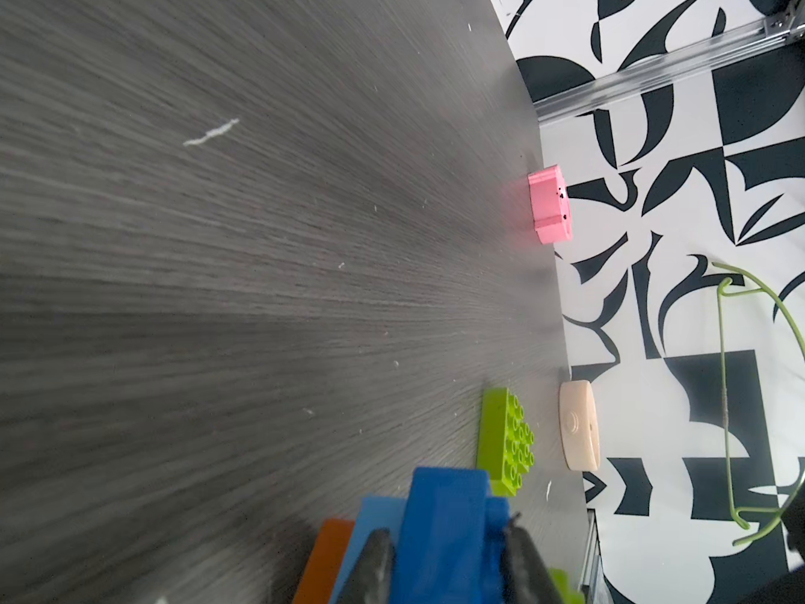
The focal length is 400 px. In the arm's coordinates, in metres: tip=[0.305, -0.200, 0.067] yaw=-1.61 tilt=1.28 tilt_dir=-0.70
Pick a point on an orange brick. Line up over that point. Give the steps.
Orange brick: pixel (320, 577)
Where the gripper would land: (269, 543)
Gap right in the image ~ 0.012 m
Gap up in the image ~ -0.009 m
Image right, in the arm's axes = (cos(yaw), sin(yaw)) = (cos(-1.61), sin(-1.61)) = (-0.039, -0.999)
Image up, in the arm's axes = (-sin(yaw), cos(yaw)) = (0.999, -0.039)
Move = gap right * image right + gap up * image up = 0.012 * (-0.039, -0.999) + (-0.009) * (0.999, -0.039) = (-0.009, -0.012) m
Goal = tip + move = (0.305, -0.200) + (-0.009, -0.012) = (0.296, -0.212) m
Distance to move = sqrt((-0.009)**2 + (-0.012)**2) = 0.015 m
Lined up before the move (within 0.02 m)? 0.015 < 0.02, so yes
